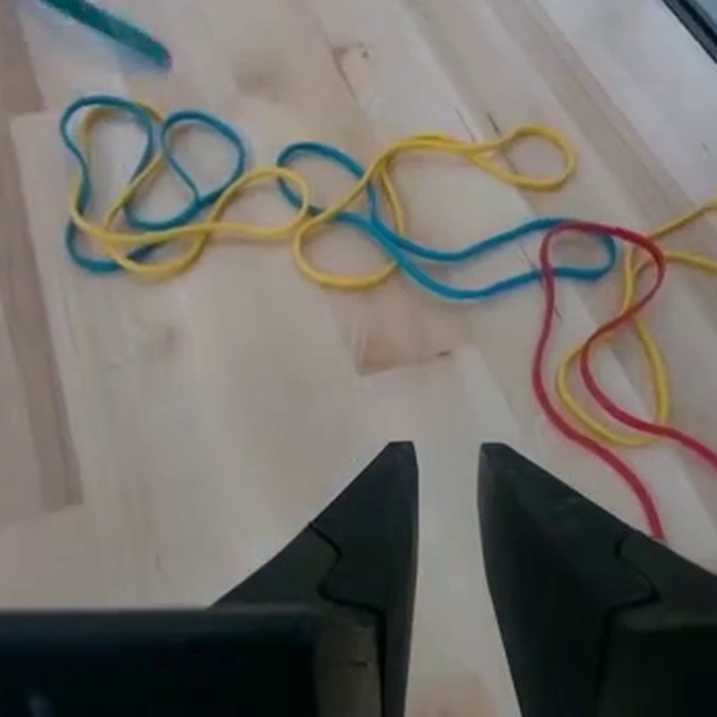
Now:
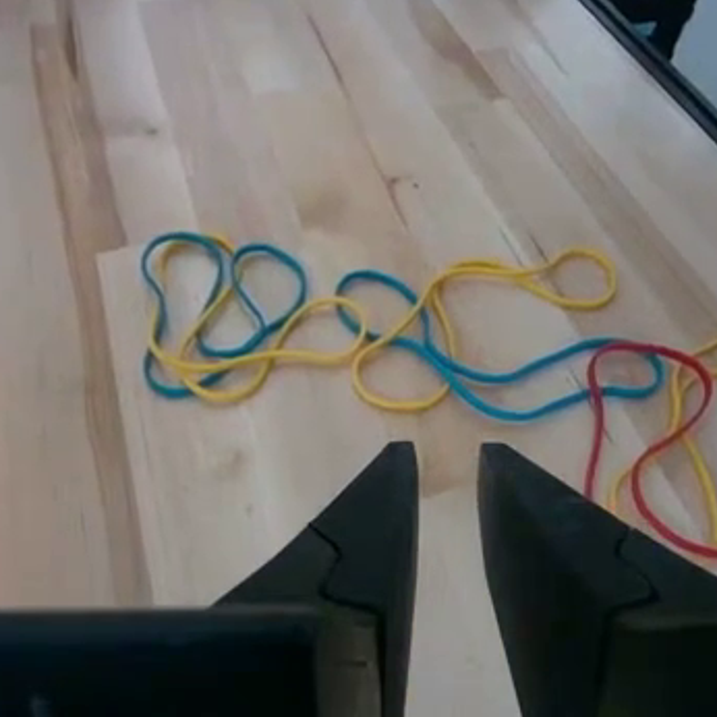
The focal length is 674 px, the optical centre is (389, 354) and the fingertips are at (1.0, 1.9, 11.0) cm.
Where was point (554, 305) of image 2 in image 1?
[507, 183]
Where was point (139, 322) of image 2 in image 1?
[60, 191]
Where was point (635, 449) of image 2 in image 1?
[585, 329]
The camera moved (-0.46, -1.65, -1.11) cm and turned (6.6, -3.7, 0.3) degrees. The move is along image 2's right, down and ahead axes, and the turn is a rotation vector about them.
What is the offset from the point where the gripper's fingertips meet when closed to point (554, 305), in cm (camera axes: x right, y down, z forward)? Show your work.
Same point in image 1: (507, 183)
Lens distortion: small
Corrected for the turn = (507, 183) rotated by (-6.6, 3.7, -0.3) degrees = (549, 261)
Shift in y = 261 − 305 = -44 px
Pixels from centre = 261 − 354 = -93 px
Depth = (focal length × move down − pixels from centre × move ahead) / shift = (674 × (-1.65) − (-93) × (-1.11)) / (-44) = (-1112.1 − 103.23) / (-44) = -1215.33 / (-44) = 27.6 cm
Right of the camera = (x − centre x) × depth / focal length = (554 − 389) × 27.6 / 674 = 6.8 cm
Down from the camera = (y − centre y) × depth / focal length = (305 − 354) × 27.6 / 674 = -2.0 cm
From the fingertips = (right, down, depth) − fingertips = (6.8, -2.0, 27.6) − (1.0, 1.9, 11.0) = (5.8, -3.9, 16.6) cm
Between the fingers? no
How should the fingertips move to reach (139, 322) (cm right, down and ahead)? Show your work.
Same point in image 1: (60, 191)
Lens distortion: small
Corrected for the turn = (60, 191) rotated by (-6.6, 3.7, -0.3) degrees = (118, 276)
Shift in y = 276 − 322 = -46 px
Pixels from centre = 276 − 354 = -78 px
Depth = (focal length × move down − pixels from centre × move ahead) / shift = (674 × (-1.65) − (-78) × (-1.11)) / (-46) = (-1112.1 − 86.58) / (-46) = -1198.68 / (-46) = 26.1 cm
Right of the camera = (x − centre x) × depth / focal length = (139 − 389) × 26.1 / 674 = -9.7 cm
Down from the camera = (y − centre y) × depth / focal length = (322 − 354) × 26.1 / 674 = -1.2 cm
From the fingertips = (right, down, depth) − fingertips = (-9.7, -1.2, 26.1) − (1.0, 1.9, 11.0) = (-10.7, -3.1, 15.1) cm
Between the fingers? no
